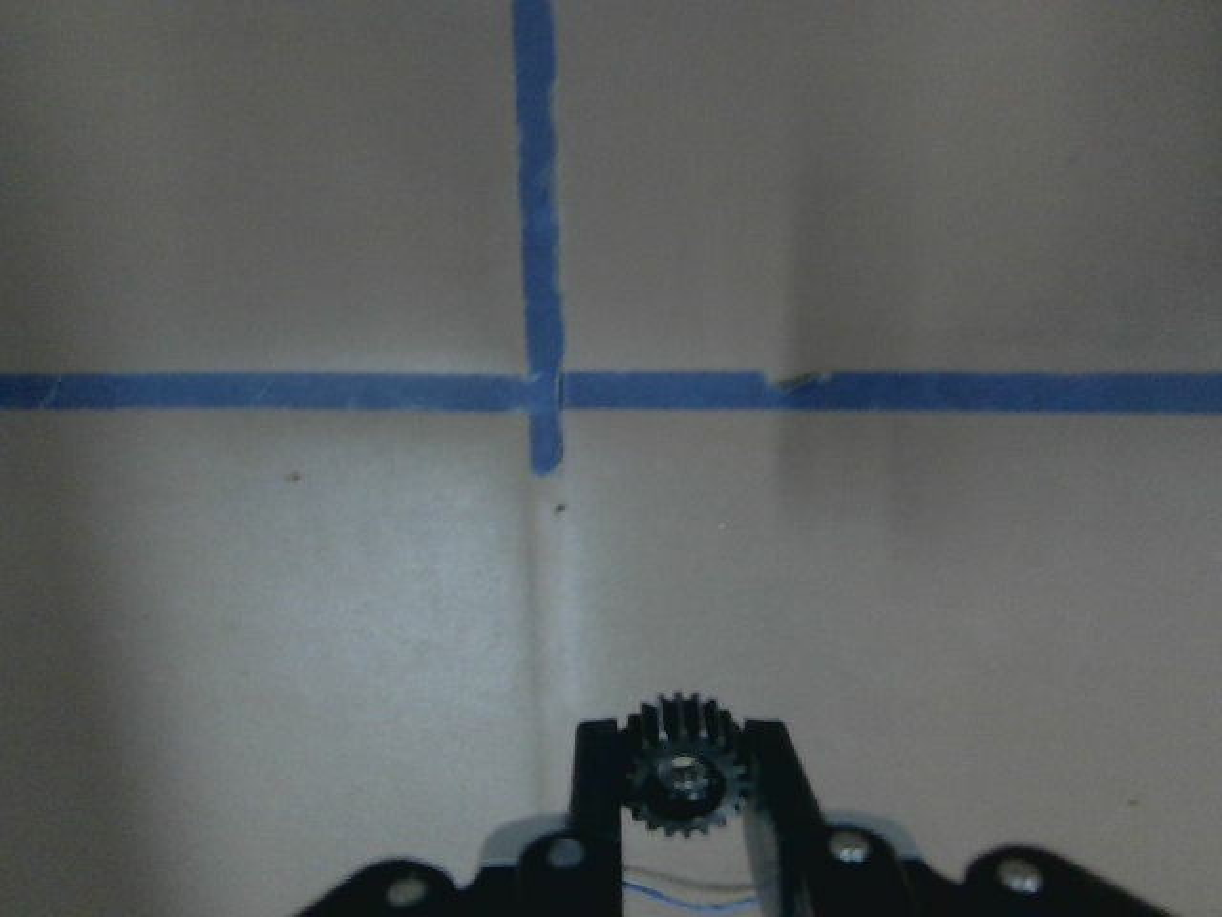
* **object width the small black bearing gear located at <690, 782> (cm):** 1.8
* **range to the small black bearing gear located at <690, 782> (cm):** 14.3
